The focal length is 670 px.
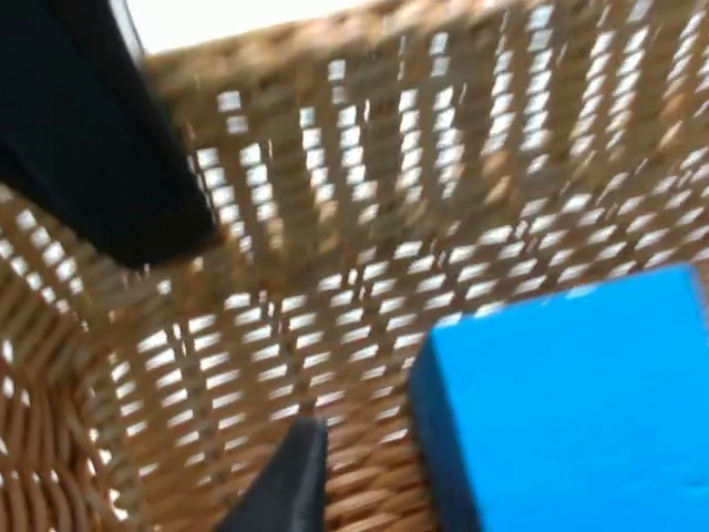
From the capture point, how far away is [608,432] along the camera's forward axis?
0.425 feet

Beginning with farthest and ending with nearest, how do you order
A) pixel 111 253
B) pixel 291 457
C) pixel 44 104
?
pixel 111 253
pixel 44 104
pixel 291 457

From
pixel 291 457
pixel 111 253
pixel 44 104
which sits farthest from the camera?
pixel 111 253

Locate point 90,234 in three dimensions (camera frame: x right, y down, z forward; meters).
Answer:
(-0.053, -0.010, 0.137)

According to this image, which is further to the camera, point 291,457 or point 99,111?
point 99,111

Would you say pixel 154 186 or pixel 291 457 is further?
pixel 154 186

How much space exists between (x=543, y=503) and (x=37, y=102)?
0.379 feet

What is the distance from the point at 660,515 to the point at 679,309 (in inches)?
1.57

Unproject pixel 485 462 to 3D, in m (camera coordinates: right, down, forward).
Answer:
(0.025, 0.033, 0.128)

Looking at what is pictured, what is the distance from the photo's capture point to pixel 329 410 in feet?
0.778

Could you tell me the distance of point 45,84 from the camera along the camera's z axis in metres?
0.117

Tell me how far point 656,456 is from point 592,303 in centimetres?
3.1

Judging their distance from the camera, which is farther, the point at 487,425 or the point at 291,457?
the point at 487,425

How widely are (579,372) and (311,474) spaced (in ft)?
0.215

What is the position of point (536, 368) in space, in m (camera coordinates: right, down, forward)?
(0.036, 0.017, 0.134)

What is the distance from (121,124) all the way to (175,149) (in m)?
0.011

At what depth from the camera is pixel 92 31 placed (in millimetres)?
109

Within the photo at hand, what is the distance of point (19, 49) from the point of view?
113 millimetres

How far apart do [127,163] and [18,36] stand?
28 millimetres

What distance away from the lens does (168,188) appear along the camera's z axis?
136 millimetres

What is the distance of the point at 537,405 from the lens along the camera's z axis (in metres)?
0.132

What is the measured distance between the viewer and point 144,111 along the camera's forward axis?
0.406 feet

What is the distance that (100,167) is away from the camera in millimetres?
129
